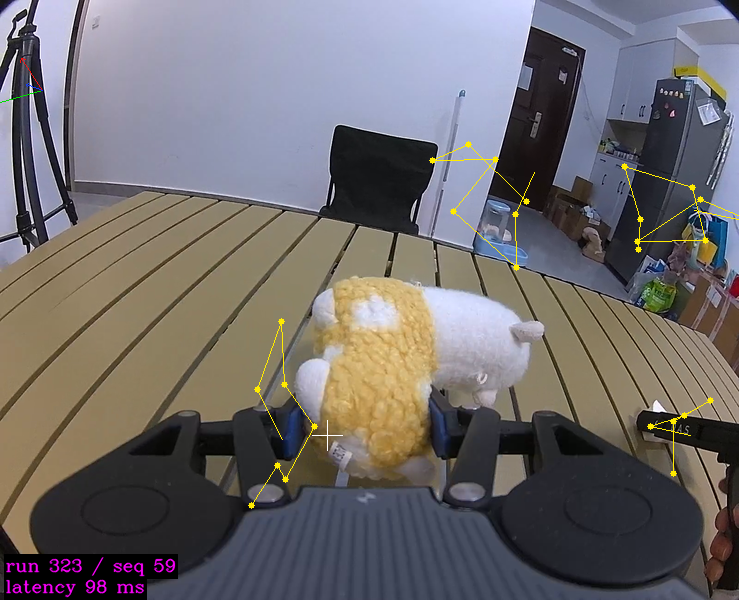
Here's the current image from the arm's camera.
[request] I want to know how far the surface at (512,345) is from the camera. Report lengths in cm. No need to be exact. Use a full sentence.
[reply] Seen from the camera, the surface at (512,345) lies at a depth of 16 centimetres.
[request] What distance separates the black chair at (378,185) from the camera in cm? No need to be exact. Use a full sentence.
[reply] The range from the camera to the black chair at (378,185) is 115 centimetres.
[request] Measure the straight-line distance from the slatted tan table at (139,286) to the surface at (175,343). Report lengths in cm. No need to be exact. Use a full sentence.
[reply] The direct distance between the slatted tan table at (139,286) and the surface at (175,343) works out to 10 centimetres.
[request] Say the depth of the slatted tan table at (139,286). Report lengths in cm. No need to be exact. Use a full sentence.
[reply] From the viewpoint of this photo, the slatted tan table at (139,286) is 29 centimetres away.
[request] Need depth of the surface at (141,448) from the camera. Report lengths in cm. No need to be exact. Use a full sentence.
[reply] The surface at (141,448) has a depth from the camera of 7 centimetres.
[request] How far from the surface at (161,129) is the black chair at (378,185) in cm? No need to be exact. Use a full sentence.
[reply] The distance of the black chair at (378,185) from the surface at (161,129) is about 146 centimetres.
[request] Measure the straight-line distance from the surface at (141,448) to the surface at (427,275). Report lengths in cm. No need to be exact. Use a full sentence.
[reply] The direct distance between the surface at (141,448) and the surface at (427,275) works out to 38 centimetres.
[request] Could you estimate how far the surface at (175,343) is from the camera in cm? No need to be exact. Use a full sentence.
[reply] The distance from the camera to the surface at (175,343) is 24 centimetres.
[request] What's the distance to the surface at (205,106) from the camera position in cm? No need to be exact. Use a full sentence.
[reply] The range from the camera to the surface at (205,106) is 149 centimetres.
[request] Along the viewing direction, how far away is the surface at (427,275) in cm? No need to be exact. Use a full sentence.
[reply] The camera sees the surface at (427,275) at a depth of 42 centimetres.
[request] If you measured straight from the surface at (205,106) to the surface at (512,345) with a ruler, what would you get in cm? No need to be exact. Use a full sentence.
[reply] The 3D distance between the surface at (205,106) and the surface at (512,345) comes to 198 centimetres.
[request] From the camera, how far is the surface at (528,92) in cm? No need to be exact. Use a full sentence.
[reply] In this image, the depth of the surface at (528,92) is roughly 299 centimetres.
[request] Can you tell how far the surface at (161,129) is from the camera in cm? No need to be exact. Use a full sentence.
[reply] In this image, the depth of the surface at (161,129) is roughly 156 centimetres.
